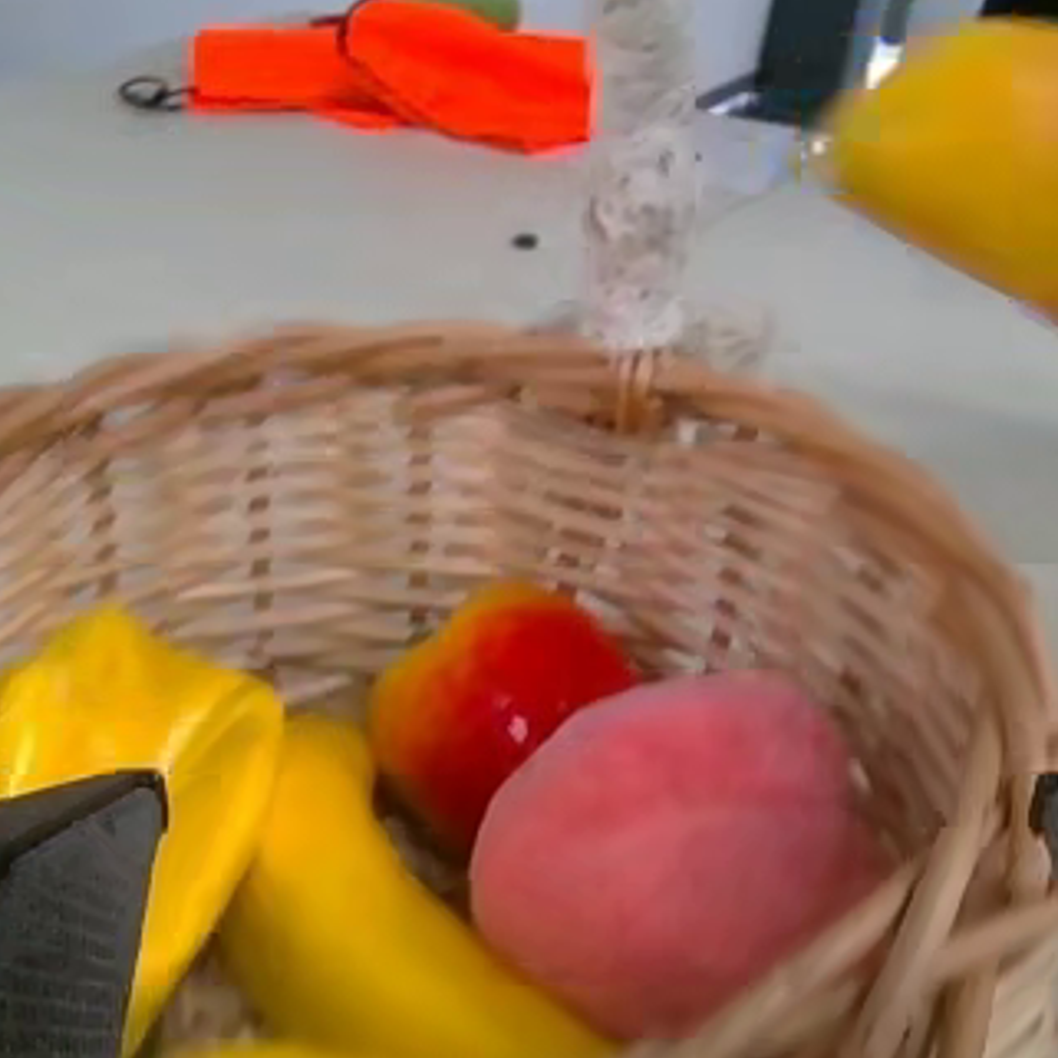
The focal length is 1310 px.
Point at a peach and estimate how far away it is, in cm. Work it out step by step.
Pixel: (670, 842)
Edges: (511, 960), (831, 722)
Span in the image = √((831 - 511)² + (960 - 722)²) = 399 px
Real span ≈ 6.3 cm
Distance = focal length × real span / span in the image = 1310 × 6.3 / 399 = 20.7 cm
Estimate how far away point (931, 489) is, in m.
0.21
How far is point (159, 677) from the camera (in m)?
0.23
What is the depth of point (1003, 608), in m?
0.18
